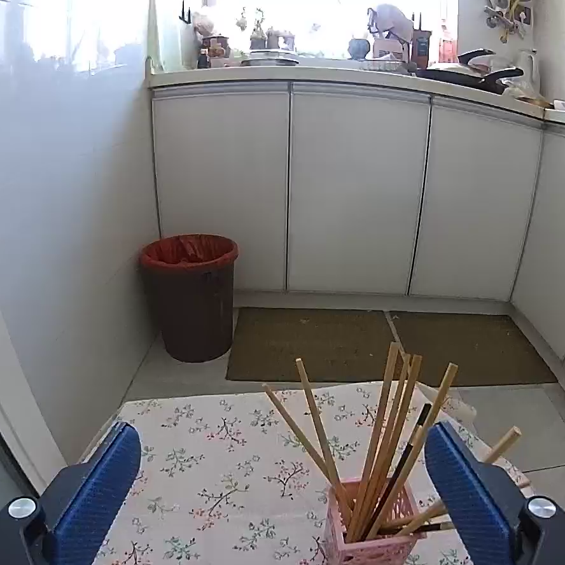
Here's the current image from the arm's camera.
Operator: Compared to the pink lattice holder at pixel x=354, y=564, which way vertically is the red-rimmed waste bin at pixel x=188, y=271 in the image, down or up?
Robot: up
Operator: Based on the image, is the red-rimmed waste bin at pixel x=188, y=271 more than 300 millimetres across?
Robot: no
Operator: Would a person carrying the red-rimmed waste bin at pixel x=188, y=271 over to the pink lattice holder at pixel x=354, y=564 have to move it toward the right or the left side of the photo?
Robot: right
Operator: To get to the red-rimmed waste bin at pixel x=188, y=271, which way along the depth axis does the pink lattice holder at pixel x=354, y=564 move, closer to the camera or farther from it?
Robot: farther
